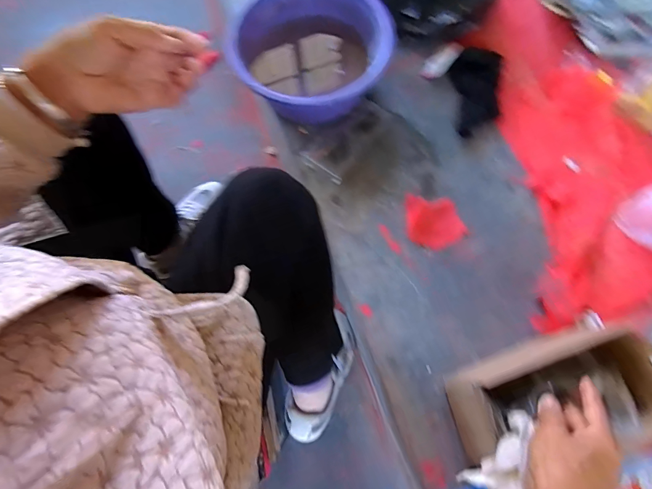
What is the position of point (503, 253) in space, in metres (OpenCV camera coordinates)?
(0.302, 0.015, 0.600)

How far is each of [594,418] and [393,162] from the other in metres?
0.487

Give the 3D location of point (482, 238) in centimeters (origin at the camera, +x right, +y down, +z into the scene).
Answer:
(27.3, -1.1, 61.5)

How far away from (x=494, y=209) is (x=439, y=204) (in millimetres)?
94

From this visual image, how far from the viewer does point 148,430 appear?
0.602 feet

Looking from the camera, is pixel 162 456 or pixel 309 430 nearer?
pixel 162 456

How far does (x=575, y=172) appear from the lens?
64.6 cm

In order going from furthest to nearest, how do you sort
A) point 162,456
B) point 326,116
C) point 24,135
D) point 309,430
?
point 326,116 > point 309,430 > point 24,135 > point 162,456

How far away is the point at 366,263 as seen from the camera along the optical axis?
2.022 ft

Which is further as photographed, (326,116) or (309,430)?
(326,116)

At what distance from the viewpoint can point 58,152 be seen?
30.8cm

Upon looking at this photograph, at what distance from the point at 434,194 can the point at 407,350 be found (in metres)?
0.285

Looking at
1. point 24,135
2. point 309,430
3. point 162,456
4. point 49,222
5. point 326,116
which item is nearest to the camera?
point 162,456

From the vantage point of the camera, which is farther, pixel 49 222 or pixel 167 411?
pixel 49 222

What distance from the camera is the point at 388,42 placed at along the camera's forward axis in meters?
0.619

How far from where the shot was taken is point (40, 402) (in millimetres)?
165

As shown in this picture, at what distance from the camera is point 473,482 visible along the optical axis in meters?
0.335

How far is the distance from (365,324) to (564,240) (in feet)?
1.175

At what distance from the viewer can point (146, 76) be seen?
1.061ft

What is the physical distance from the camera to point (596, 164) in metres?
0.655

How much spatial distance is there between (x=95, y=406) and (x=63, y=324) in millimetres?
55

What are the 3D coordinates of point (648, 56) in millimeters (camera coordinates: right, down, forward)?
(659, -384, 718)

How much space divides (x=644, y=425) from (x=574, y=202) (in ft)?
1.214
